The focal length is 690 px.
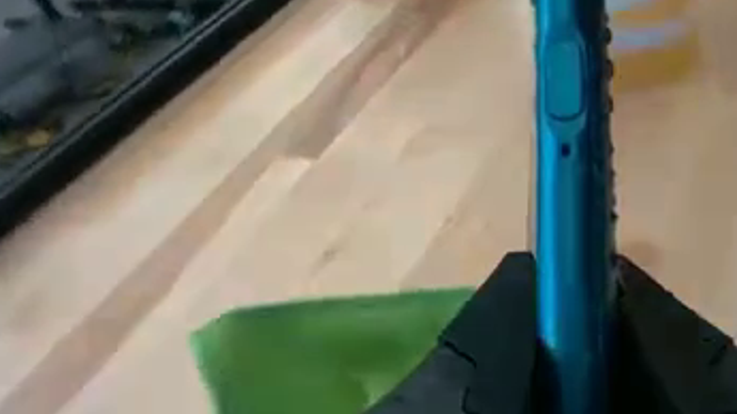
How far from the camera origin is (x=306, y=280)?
0.307 m

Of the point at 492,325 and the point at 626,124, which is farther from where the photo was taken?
the point at 626,124

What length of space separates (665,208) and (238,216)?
0.670 ft

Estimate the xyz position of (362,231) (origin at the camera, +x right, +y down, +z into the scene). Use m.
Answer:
(-0.001, 0.011, 0.319)

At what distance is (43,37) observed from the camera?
10.015 ft

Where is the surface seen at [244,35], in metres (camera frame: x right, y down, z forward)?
(-0.088, -0.126, 0.523)

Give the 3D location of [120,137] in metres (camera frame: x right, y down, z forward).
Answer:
(-0.150, -0.044, 0.460)

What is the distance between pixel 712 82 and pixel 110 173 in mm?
336

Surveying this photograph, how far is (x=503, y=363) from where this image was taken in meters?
0.068

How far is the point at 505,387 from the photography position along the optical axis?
0.210ft

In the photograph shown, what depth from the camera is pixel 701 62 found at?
1.081 ft

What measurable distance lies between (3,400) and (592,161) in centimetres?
30.6

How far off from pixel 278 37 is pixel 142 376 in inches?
11.05

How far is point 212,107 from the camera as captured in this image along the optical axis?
45.4 centimetres

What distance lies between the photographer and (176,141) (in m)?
0.434

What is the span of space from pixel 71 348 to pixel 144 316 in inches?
1.24

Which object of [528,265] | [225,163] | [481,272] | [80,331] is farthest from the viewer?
[225,163]

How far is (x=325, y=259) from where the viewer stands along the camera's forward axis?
31.3 centimetres

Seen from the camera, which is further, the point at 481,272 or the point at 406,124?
the point at 406,124

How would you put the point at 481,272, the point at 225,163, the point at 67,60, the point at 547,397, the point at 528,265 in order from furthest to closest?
1. the point at 67,60
2. the point at 225,163
3. the point at 481,272
4. the point at 528,265
5. the point at 547,397

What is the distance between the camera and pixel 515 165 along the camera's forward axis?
316 millimetres

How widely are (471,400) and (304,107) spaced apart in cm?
36.8

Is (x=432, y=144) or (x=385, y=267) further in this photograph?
(x=432, y=144)
